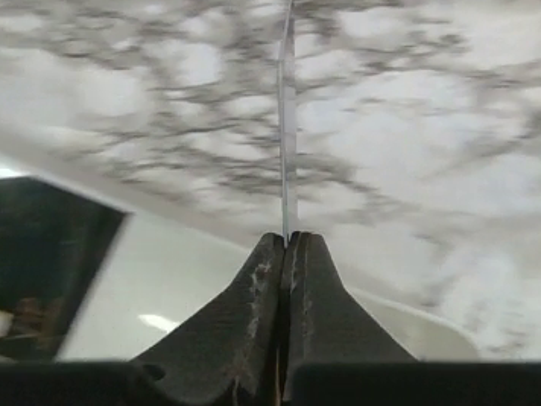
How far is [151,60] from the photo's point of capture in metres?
0.318

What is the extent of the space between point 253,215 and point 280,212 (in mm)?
14

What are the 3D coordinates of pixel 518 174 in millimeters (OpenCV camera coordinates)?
(132, -15, 338)

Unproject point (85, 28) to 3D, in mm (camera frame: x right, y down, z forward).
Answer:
(-87, -83, 315)

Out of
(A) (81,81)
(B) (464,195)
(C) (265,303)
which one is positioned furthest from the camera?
(B) (464,195)

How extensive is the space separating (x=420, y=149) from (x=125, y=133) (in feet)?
0.481

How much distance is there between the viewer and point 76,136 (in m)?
0.317

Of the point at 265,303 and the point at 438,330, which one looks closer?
the point at 265,303

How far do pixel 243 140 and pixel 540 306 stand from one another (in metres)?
0.180

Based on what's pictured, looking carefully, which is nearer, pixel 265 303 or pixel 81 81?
pixel 265 303

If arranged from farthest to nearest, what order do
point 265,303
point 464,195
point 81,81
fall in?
point 464,195 > point 81,81 > point 265,303

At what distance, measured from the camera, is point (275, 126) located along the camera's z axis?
12.81 inches

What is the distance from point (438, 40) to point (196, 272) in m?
0.169

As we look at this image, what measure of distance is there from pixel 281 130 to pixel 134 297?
0.350ft

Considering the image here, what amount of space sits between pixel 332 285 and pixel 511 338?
0.269 meters

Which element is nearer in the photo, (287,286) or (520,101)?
(287,286)

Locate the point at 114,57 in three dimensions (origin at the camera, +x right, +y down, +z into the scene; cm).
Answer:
(-7.3, -7.0, 31.7)

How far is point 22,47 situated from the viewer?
0.313 meters

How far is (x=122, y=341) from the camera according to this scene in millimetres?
323

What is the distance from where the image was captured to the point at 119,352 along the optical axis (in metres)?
0.323

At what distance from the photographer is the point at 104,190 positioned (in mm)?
320

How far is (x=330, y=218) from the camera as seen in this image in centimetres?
33.1

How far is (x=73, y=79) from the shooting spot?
0.316m
